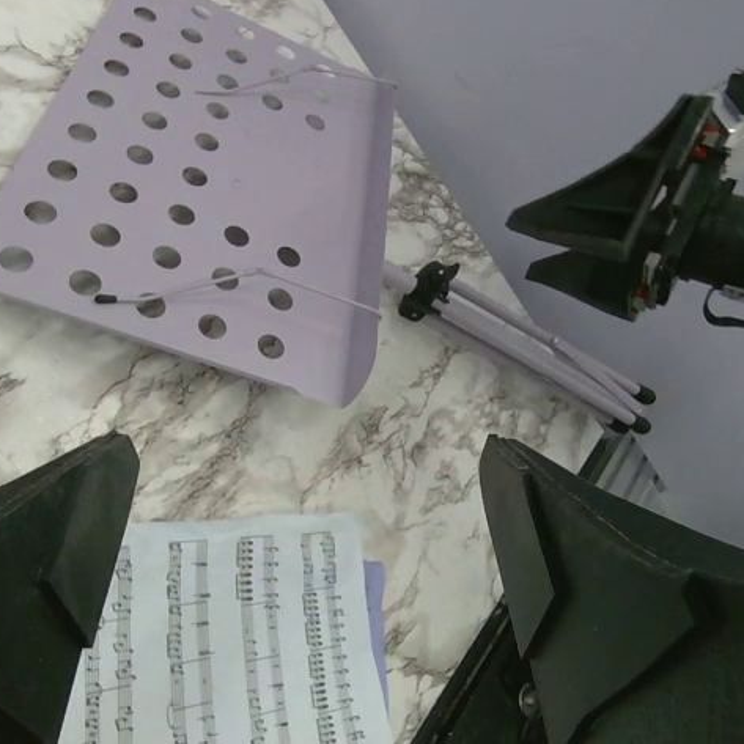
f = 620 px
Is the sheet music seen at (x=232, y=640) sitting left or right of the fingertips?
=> Left
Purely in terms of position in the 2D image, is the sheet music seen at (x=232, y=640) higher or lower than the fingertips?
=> Lower
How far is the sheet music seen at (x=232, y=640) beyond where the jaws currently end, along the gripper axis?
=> 4.6 centimetres
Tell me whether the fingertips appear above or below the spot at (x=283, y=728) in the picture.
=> Above
